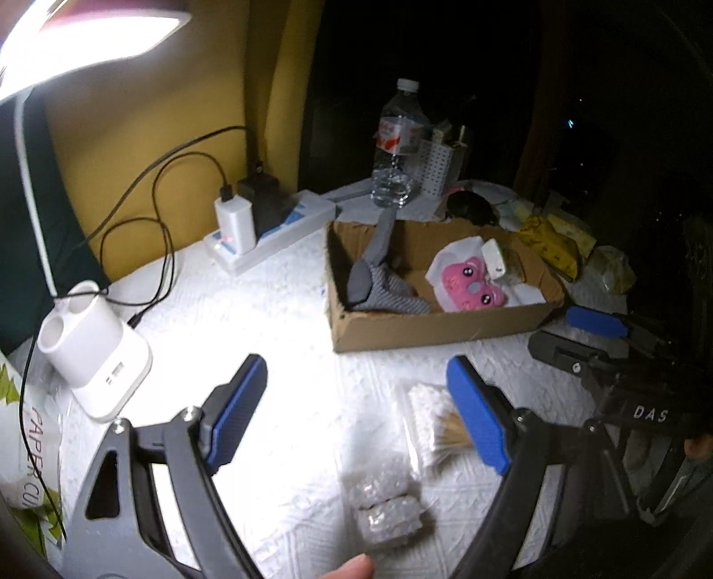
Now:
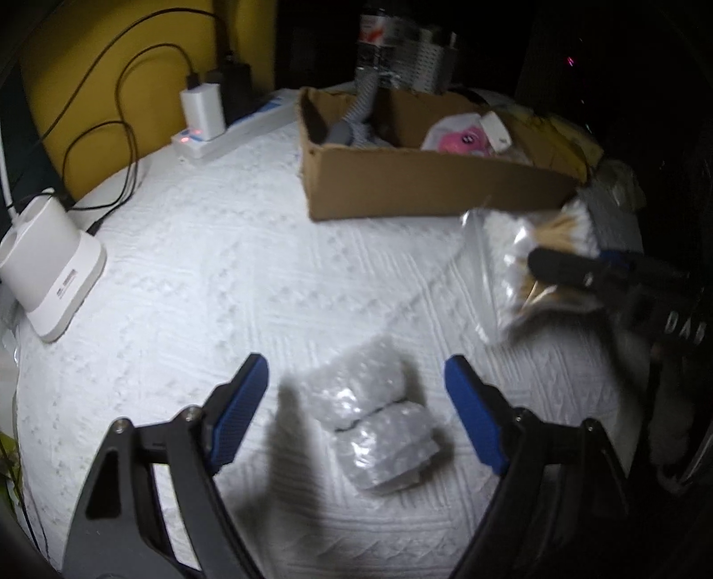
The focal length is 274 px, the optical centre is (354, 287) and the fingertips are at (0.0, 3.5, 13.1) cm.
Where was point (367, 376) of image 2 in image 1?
[384, 479]
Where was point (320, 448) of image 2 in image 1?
[342, 521]
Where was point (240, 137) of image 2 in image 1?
[269, 249]
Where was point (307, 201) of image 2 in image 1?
[331, 336]
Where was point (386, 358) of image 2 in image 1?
[397, 469]
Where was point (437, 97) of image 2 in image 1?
[444, 225]
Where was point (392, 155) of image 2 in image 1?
[403, 319]
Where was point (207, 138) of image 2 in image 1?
[239, 252]
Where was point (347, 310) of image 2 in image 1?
[363, 430]
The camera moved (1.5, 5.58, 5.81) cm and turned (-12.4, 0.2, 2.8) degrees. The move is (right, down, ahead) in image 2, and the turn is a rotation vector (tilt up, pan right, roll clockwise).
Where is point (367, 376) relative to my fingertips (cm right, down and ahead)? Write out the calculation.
Match in image 1: (384, 479)
Lens distortion: too large to triangulate
Depth ≈ 10.9 cm
Right of the camera ≈ 0.6 cm
Down from the camera ≈ 3.7 cm
Offset = (right, down, depth) − fingertips = (0.6, 3.7, 10.9) − (0.0, 3.5, 13.1) = (0.6, 0.2, -2.2) cm
Between the fingers? yes
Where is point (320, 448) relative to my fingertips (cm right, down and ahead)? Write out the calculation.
Match in image 1: (342, 521)
Lens distortion: too large to triangulate
Depth ≈ 11.7 cm
Right of the camera ≈ -1.6 cm
Down from the camera ≈ 7.9 cm
Offset = (right, down, depth) − fingertips = (-1.6, 7.9, 11.7) − (0.0, 3.5, 13.1) = (-1.6, 4.4, -1.4) cm
Between the fingers? no
